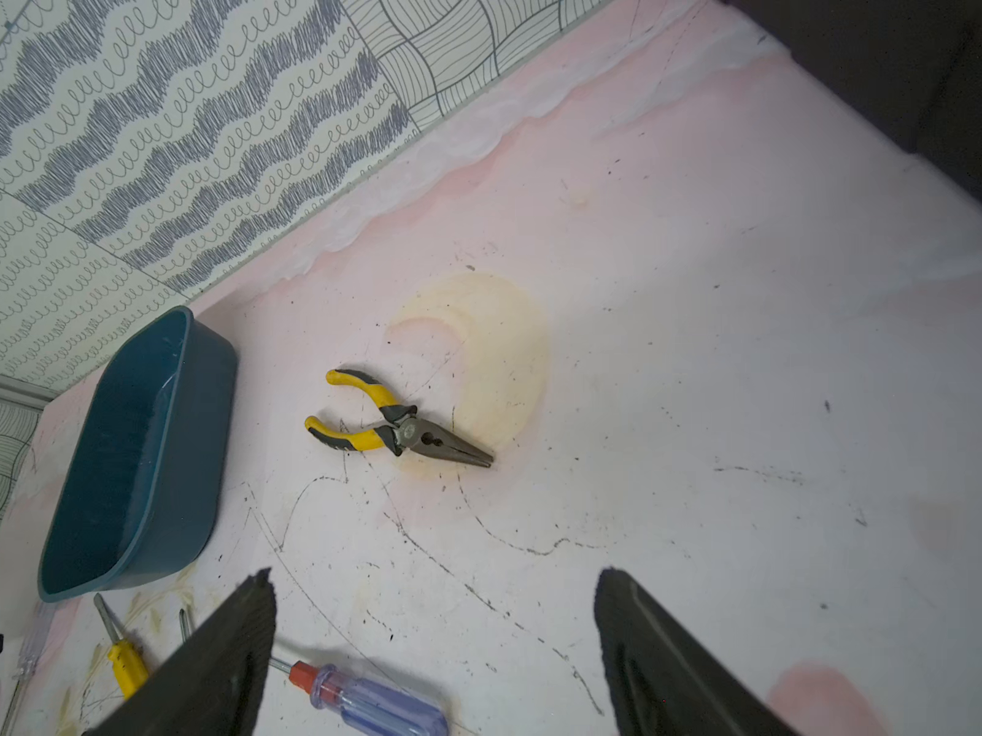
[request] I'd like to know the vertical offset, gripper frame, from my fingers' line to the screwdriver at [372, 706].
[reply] 16.1 centimetres down
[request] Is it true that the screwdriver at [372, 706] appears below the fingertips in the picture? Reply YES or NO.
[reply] YES
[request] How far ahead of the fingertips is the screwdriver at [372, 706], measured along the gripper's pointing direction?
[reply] about 5.5 centimetres
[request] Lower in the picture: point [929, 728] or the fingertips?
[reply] point [929, 728]
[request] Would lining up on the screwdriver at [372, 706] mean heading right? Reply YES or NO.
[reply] NO
